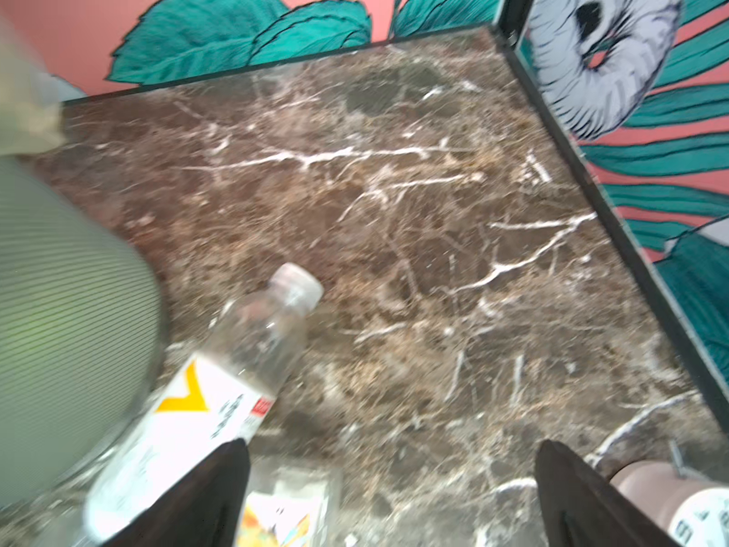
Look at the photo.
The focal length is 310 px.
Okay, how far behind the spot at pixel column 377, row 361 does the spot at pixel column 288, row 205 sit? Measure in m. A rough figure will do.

0.06 m

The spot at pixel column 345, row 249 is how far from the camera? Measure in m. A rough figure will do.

0.31 m

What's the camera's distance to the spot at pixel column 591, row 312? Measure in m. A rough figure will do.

0.27 m

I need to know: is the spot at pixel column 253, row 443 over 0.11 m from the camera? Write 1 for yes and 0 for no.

1

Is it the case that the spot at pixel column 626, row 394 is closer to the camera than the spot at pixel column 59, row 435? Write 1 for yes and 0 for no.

0

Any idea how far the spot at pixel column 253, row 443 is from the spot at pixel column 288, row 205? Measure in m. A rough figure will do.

0.21 m

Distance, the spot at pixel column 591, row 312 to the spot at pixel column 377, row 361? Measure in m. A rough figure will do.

0.21 m

